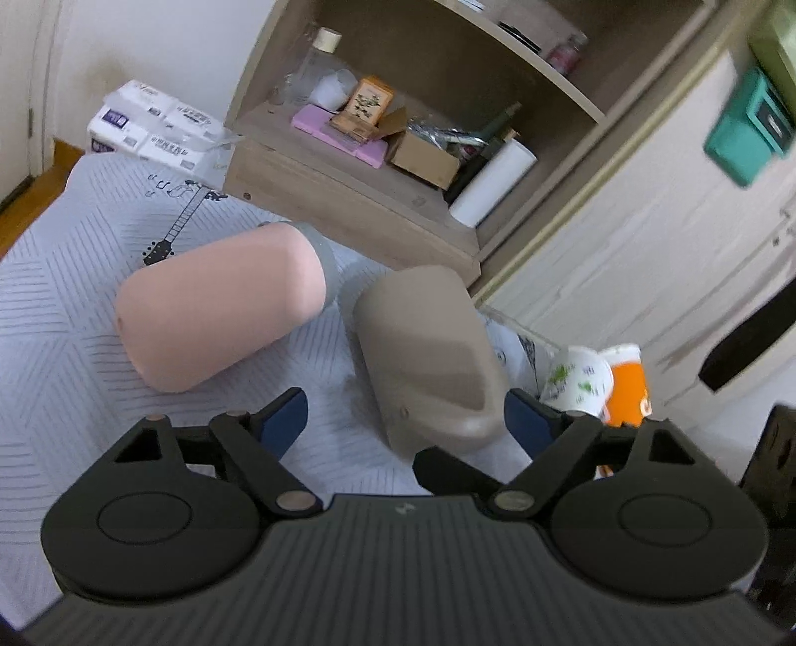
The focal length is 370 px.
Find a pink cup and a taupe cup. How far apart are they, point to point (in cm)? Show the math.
Pink cup: pixel (219, 308), depth ~ 15.0 cm
Taupe cup: pixel (428, 353), depth ~ 19.1 cm
Gap across the image ~ 9.7 cm
Depth gap = 19.1 - 15.0 = 4.1 cm
Total distance = sqrt(gap across the image**2 + depth gap**2) = sqrt(9.7**2 + 4.1**2) = 10.5 cm
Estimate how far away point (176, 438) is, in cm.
8.1
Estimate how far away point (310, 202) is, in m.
0.550
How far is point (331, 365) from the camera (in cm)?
22.7
